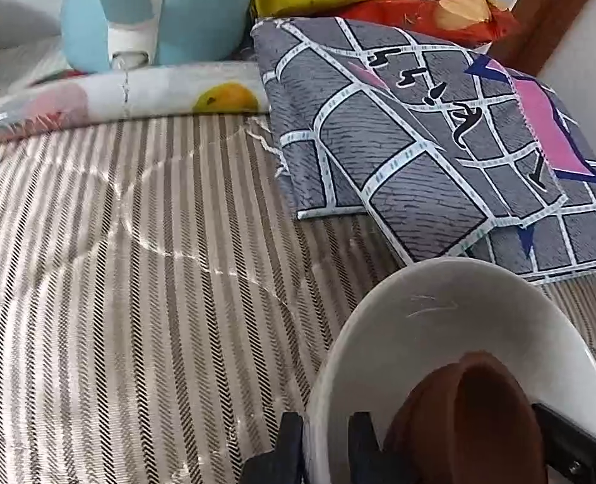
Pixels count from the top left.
depth check: the point at (32, 126) vs the point at (360, 161), which is farther
Options: the point at (32, 126) | the point at (360, 161)
=> the point at (32, 126)
What's the depth to the point at (326, 119)?
Options: 24.4 centimetres | 17.0 centimetres | 11.9 centimetres | 8.3 centimetres
=> 17.0 centimetres
Camera-to-point at (35, 317) range?
Options: 7.5 centimetres | 4.1 centimetres | 13.7 centimetres
=> 13.7 centimetres
Calculate the distance from the point at (360, 161) to the point at (326, 119).
Options: 1.6 centimetres | 2.8 centimetres
=> 2.8 centimetres
How far from the camera would you say the point at (556, 276) is?
Options: 12.1 centimetres | 42.4 centimetres | 22.6 centimetres
=> 22.6 centimetres
The point at (398, 235) is how far from the camera?
Options: 21.3 centimetres | 10.2 centimetres | 30.8 centimetres | 14.8 centimetres
=> 14.8 centimetres
In this picture, how far from the camera is the point at (468, 11)?
Options: 22.8 centimetres | 46.7 centimetres | 11.1 centimetres
=> 22.8 centimetres
